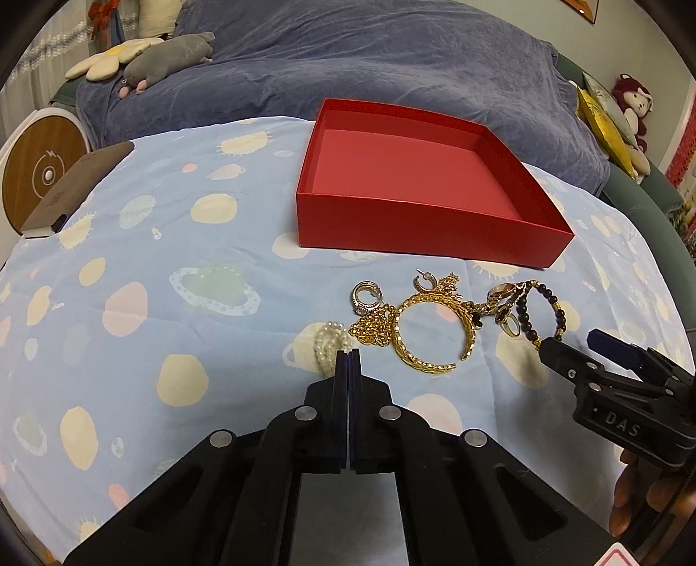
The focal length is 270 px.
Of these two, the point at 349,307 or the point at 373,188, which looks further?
the point at 373,188

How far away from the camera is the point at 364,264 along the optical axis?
199 millimetres

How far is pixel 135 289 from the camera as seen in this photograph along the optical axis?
0.16 metres

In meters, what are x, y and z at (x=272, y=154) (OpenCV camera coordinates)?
(-0.088, -0.151, 0.286)

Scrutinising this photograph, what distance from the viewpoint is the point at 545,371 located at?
0.16 metres

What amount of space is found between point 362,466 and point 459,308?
0.474 ft

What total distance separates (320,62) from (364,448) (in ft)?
3.43

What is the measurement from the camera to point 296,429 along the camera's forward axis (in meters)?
0.07

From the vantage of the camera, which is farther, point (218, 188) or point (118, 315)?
point (218, 188)

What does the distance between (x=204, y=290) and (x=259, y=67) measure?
92.4cm

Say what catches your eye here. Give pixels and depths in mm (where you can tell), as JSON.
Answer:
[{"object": "open red box", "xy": [418, 242], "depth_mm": 199}, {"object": "dark flat case", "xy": [81, 185]}, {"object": "blue cover", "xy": [371, 62], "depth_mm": 760}]

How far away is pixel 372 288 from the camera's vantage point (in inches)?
7.32

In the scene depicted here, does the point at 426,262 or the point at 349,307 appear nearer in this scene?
the point at 349,307

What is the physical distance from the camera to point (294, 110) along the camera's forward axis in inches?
26.78

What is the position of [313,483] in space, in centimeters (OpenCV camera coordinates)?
(-1.8, 10.1, 11.0)

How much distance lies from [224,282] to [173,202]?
0.422ft

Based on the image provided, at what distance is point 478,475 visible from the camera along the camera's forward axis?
4.8cm

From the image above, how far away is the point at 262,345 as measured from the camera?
0.505ft
